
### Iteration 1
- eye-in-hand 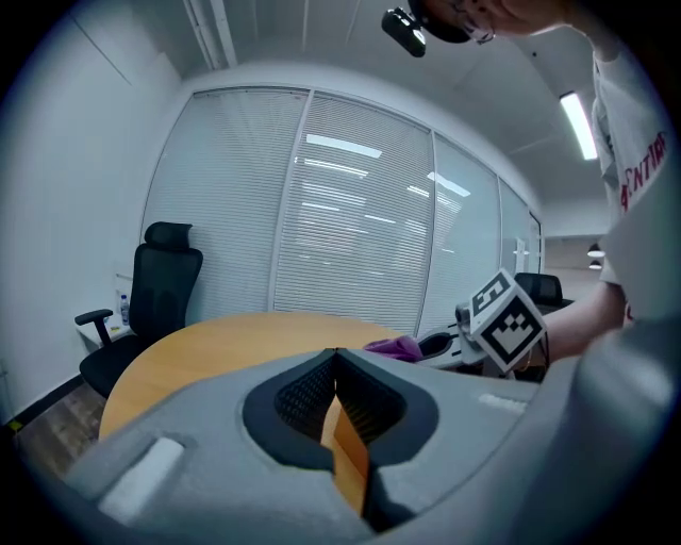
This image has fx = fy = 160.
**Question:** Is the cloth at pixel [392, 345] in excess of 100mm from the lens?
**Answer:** Yes


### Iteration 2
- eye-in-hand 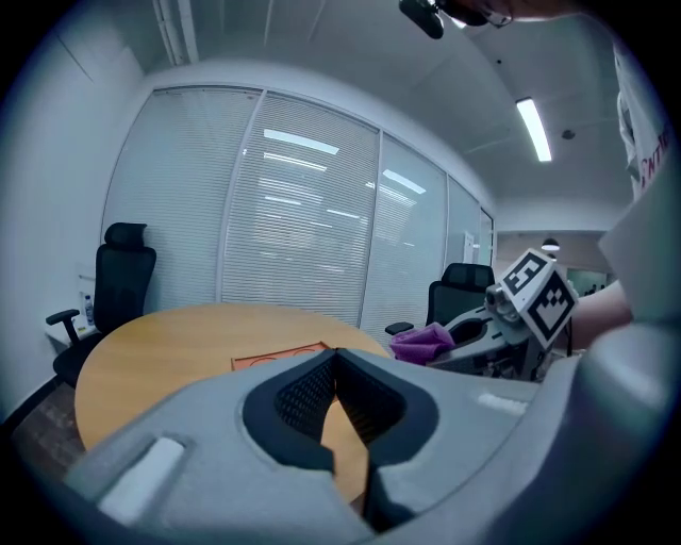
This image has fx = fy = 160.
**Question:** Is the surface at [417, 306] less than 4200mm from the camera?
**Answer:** Yes

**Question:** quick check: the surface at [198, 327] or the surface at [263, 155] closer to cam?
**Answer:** surface at [198, 327]

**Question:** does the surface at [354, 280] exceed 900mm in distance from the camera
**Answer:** Yes

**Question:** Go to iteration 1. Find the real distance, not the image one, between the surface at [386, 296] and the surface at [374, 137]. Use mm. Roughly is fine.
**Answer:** 1242

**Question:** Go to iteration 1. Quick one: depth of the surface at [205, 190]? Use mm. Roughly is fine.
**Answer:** 842

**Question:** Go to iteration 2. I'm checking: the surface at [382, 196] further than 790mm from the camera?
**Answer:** Yes

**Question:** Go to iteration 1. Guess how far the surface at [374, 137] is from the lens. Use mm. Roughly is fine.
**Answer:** 1042

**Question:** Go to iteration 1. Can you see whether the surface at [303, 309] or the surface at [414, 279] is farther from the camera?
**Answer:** surface at [414, 279]

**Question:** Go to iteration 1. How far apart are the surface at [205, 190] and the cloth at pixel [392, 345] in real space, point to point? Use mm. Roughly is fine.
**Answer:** 1341

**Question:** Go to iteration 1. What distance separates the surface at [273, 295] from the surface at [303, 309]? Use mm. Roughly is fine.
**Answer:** 211

